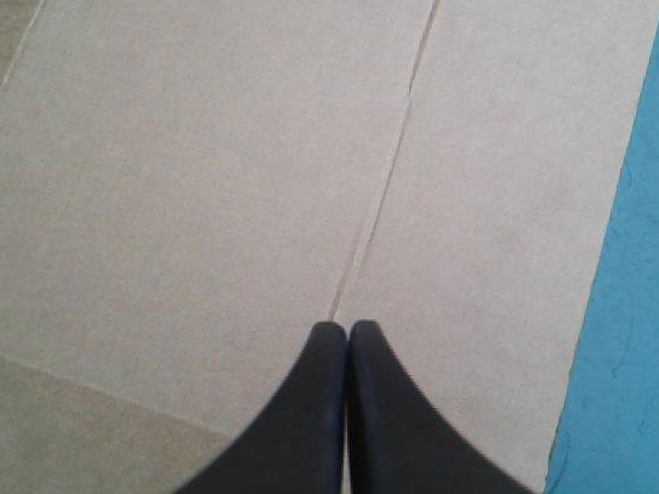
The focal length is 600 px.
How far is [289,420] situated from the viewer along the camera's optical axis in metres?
0.085

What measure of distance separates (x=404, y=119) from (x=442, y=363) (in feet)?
0.367

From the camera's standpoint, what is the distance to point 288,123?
0.922ft

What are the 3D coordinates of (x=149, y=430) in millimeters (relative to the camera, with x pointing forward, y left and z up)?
(263, 76, -77)

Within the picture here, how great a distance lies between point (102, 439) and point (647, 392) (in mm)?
230

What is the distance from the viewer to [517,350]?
260mm

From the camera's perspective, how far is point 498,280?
264mm

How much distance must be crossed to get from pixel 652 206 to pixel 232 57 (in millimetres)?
205

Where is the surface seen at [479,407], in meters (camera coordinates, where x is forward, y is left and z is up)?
(0.257, -0.063, -0.067)

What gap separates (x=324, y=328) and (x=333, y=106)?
0.607 ft

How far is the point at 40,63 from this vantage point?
29.2 centimetres

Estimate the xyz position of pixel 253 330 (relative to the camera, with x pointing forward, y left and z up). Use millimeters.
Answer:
(267, 34, -37)

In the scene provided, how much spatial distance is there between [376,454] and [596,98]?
0.249 metres

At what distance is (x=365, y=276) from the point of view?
268 millimetres

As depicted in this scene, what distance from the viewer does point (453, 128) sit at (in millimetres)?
276

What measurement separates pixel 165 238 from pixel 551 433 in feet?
0.611

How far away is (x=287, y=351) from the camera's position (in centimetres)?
26.5

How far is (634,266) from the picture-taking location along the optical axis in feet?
0.862
